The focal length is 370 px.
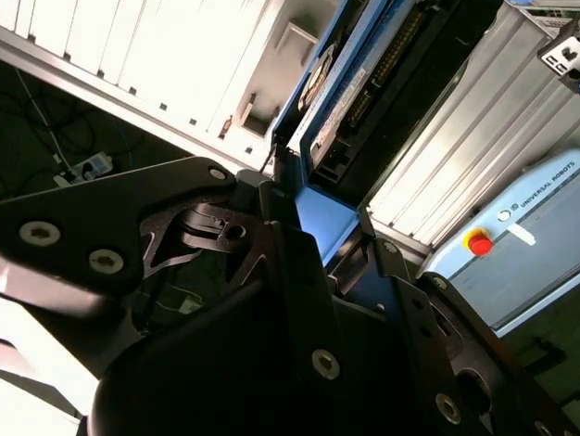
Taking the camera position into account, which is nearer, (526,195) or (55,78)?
(55,78)

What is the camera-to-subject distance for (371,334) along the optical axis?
0.282 ft

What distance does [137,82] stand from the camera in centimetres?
43.7

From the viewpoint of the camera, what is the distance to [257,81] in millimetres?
434

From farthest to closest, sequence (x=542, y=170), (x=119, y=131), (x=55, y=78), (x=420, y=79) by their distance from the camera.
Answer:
(x=119, y=131) > (x=542, y=170) > (x=55, y=78) > (x=420, y=79)

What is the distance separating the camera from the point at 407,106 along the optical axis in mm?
114

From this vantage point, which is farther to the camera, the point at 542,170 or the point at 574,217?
the point at 574,217

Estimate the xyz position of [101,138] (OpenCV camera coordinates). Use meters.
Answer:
(-0.677, -0.285, 1.301)

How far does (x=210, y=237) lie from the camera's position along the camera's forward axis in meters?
0.107

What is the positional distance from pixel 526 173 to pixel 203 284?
137.4 centimetres

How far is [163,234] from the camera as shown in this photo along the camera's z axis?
95 millimetres

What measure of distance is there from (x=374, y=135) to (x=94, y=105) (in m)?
0.439

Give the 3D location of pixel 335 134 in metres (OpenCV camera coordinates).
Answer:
(0.015, -0.028, 0.122)

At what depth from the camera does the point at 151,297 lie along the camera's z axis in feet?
5.093

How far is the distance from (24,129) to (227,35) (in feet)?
4.026

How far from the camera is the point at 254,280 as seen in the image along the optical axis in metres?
0.092

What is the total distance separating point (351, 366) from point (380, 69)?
0.287ft
